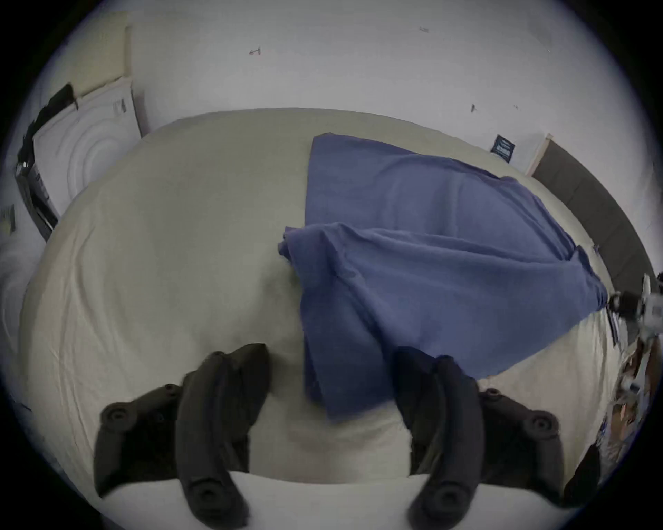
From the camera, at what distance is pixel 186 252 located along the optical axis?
0.465ft

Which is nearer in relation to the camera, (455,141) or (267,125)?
(267,125)

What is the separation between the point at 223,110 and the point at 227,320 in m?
0.947

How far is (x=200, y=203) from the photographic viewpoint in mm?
179

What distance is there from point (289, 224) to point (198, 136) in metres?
0.452

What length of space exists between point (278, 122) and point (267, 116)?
0.124 meters

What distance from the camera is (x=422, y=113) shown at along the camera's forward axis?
0.623m

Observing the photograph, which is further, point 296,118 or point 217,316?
point 296,118

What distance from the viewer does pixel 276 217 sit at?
173mm

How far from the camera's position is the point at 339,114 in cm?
55.1

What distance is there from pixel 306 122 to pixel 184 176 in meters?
0.343

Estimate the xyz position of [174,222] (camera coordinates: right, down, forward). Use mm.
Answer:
(-167, -47, 161)

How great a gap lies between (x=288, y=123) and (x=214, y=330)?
0.501 m

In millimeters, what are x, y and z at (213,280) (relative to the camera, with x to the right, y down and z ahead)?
(-89, 11, 130)

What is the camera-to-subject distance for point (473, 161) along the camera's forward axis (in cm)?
42.9

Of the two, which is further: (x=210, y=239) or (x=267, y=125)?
(x=267, y=125)

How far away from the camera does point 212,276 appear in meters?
0.132

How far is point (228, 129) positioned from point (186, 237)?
395 mm

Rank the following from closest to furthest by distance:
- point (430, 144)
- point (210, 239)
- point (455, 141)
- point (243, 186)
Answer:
point (210, 239)
point (243, 186)
point (430, 144)
point (455, 141)

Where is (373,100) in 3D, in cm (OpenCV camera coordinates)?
(17.0, -67.8, 60.1)

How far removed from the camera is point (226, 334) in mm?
110

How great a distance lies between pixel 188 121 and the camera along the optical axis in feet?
1.638

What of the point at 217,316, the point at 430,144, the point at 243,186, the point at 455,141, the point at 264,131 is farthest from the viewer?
the point at 455,141
